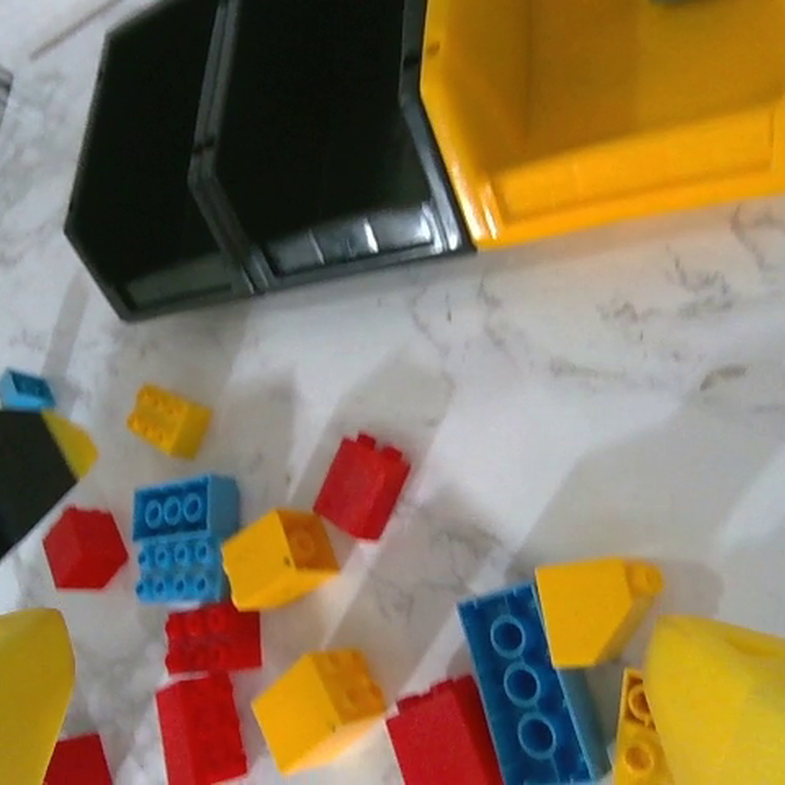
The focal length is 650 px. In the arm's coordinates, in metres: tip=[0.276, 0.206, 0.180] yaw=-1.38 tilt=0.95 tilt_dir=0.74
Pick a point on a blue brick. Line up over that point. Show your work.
Blue brick: pixel (545, 728)
Where the gripper would land: (618, 634)
Offset right in the picture ≈ -0.031 m
Offset up in the picture ≈ -0.031 m
Picture right, in the arm's axes = (cos(yaw), sin(yaw)) = (cos(-1.38), sin(-1.38)) = (0.190, -0.982)
Picture up, in the arm's axes = (-sin(yaw), cos(yaw)) = (0.982, 0.190)
Move = offset right × picture right + offset up × picture up = -0.031 × (0.190, -0.982) + (-0.031) × (0.982, 0.190) = (-0.036, 0.025) m
Goal = tip + move = (0.276, 0.206) + (-0.036, 0.025) = (0.240, 0.231) m
Distance to move = √((-0.036)² + 0.025²) = 0.044 m
Lined up already (within 0.02 m)? 0.044 ≥ 0.02, so no
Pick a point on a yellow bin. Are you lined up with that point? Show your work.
Yellow bin: pixel (581, 113)
Where the gripper would land: (618, 634)
Offset right in the picture ≈ 0.005 m, after correcting for the viewing angle (in raw pixels, the point is left of the landing spot)
Offset up in the picture ≈ 0.211 m
Picture right, in the arm's axes = (cos(yaw), sin(yaw)) = (cos(-1.38), sin(-1.38)) = (0.190, -0.982)
Picture up, in the arm's axes = (-sin(yaw), cos(yaw)) = (0.982, 0.190)
Move = offset right × picture right + offset up × picture up = 0.005 × (0.190, -0.982) + 0.211 × (0.982, 0.190) = (0.208, 0.035) m
Goal = tip + move = (0.276, 0.206) + (0.208, 0.035) = (0.484, 0.241) m
Distance to move = √(0.208² + 0.035²) = 0.211 m
Lined up (within 0.02 m)? 0.211 ≥ 0.02, so no
